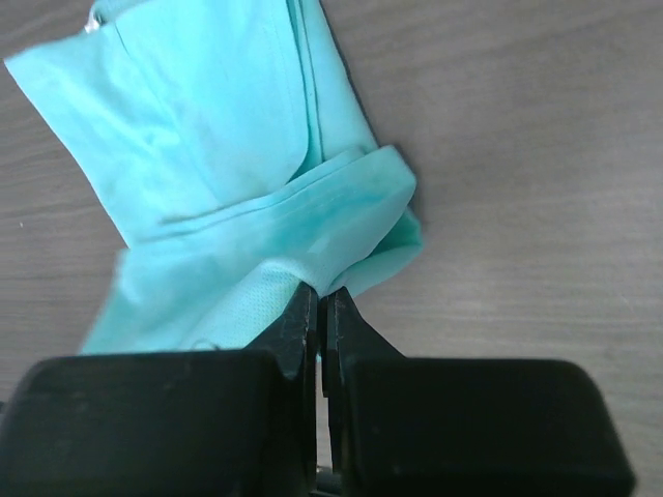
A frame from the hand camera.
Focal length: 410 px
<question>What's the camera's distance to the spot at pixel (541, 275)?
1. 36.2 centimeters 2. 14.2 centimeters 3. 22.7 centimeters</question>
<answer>3. 22.7 centimeters</answer>
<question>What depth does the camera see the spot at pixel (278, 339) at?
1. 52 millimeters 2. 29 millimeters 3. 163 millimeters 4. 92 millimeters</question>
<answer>4. 92 millimeters</answer>
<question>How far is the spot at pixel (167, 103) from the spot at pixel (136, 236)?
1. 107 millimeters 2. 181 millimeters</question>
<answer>1. 107 millimeters</answer>
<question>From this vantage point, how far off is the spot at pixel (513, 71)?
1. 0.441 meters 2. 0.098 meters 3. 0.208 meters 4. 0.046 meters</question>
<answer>3. 0.208 meters</answer>
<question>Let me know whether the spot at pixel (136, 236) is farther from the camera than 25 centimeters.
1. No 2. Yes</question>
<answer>2. Yes</answer>
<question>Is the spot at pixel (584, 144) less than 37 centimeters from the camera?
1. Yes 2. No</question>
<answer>1. Yes</answer>
